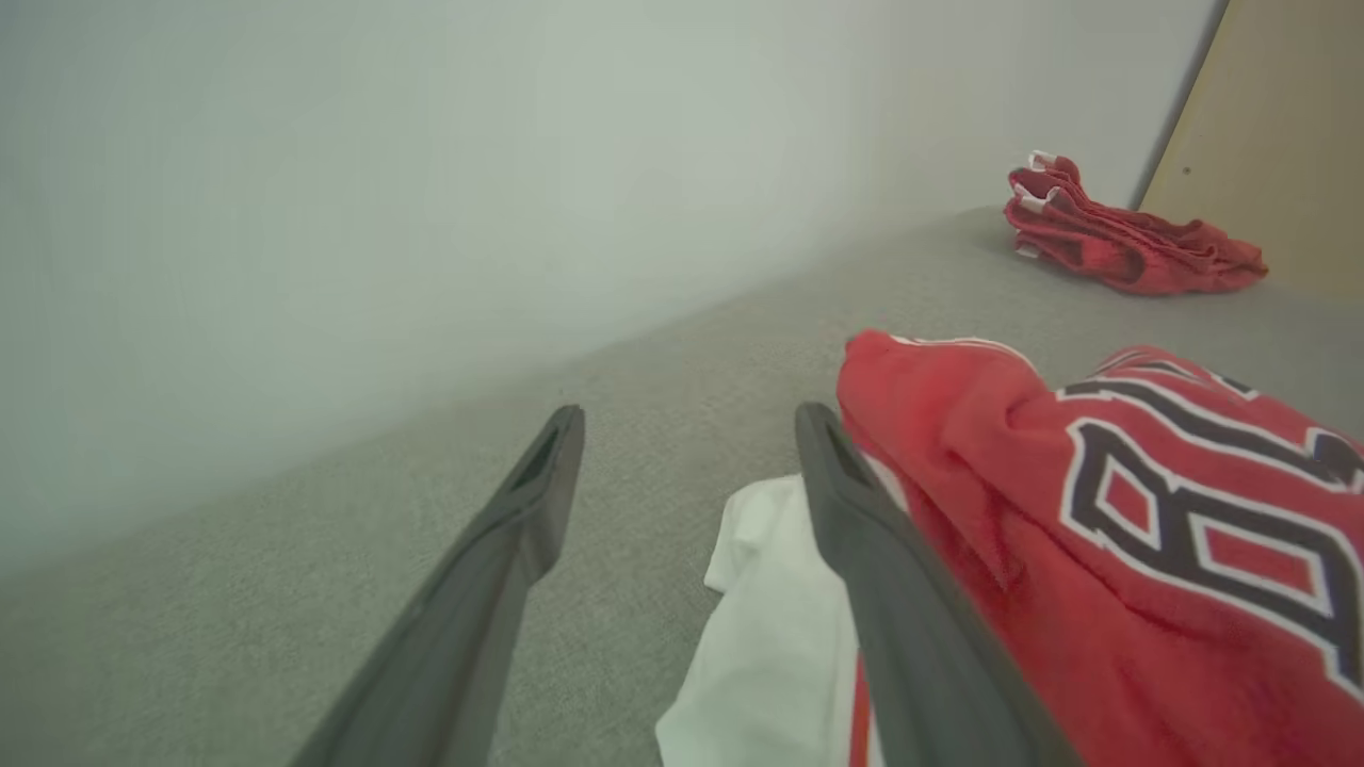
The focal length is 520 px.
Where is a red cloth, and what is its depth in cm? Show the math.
Pixel: (1120, 246)
Endpoints: (1015, 192), (1226, 290)
Size in pixels = √((1226 − 1015)² + (290 − 192)²) = 233 px
Physical size ≈ 15.8 cm
Distance from the camera = focal length × physical size / size in pixels = 520 × 15.8 / 233 = 35.3 cm
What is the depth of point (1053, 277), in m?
0.37
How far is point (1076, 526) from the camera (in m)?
0.11
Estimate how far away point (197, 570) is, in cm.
20.5
